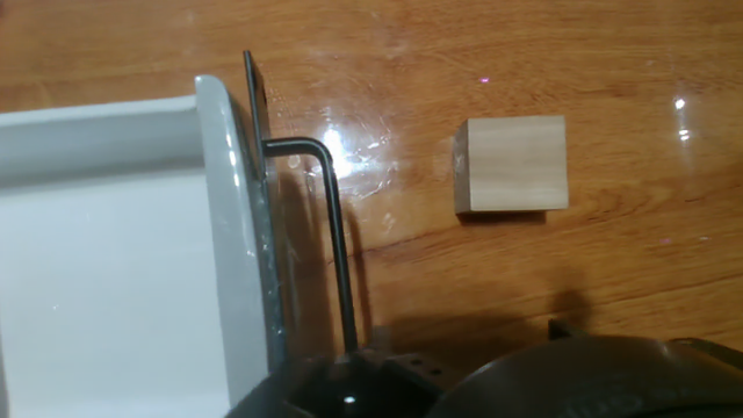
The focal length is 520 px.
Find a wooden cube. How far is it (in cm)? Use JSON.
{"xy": [509, 149], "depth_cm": 32.4}
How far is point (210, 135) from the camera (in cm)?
18.9
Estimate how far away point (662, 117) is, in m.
0.389
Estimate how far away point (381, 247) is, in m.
0.377
